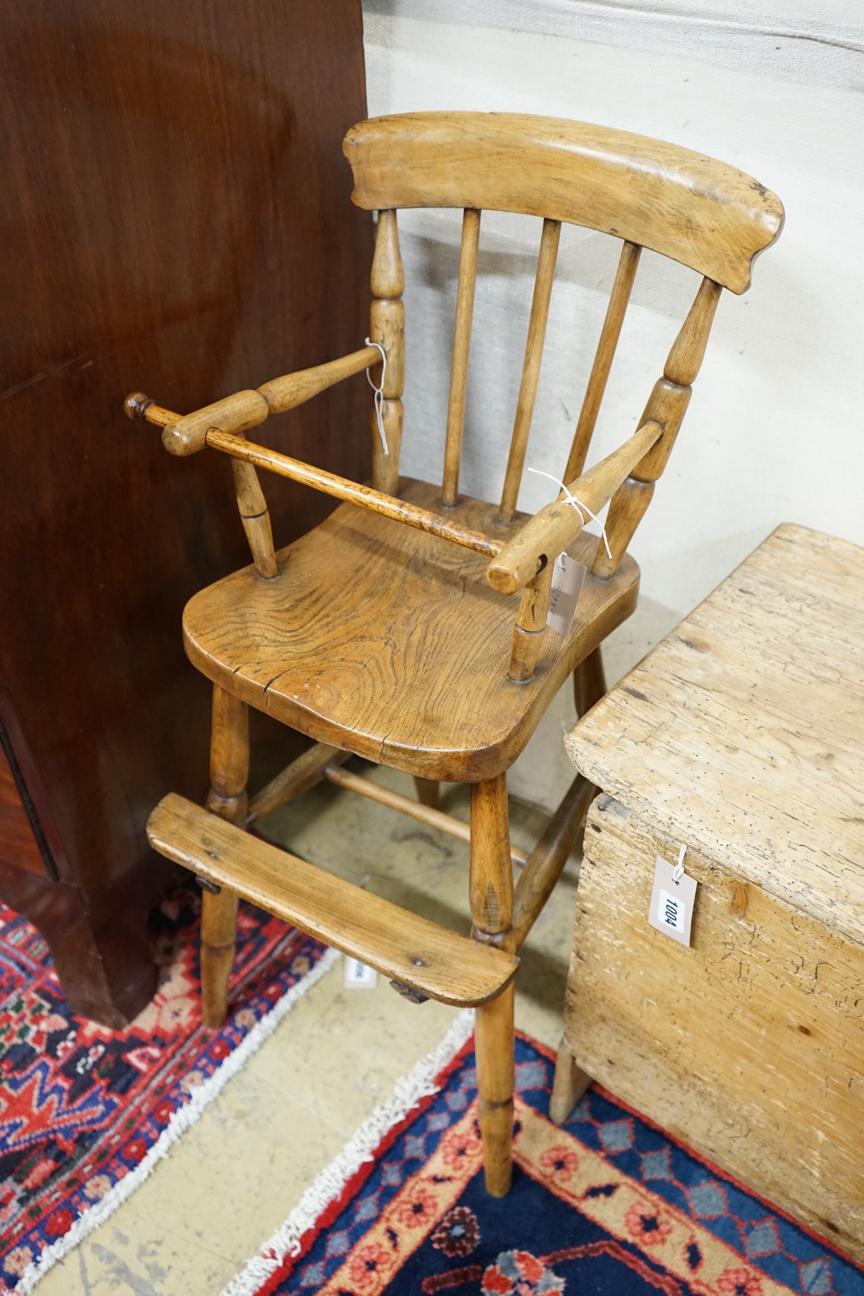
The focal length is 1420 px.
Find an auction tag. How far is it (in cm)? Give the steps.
Position in the image: (672, 901)
Endpoints: (661, 855), (676, 940)
Span in the image = √((676 − 661)² + (940 − 855)²) = 86 px
Actual span ≈ 7.0 cm
Distance = focal length × actual span / span in the image = 1420 × 7.0 / 86 = 115.6 cm
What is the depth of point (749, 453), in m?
1.411
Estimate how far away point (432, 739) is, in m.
1.163
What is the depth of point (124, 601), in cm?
135.9
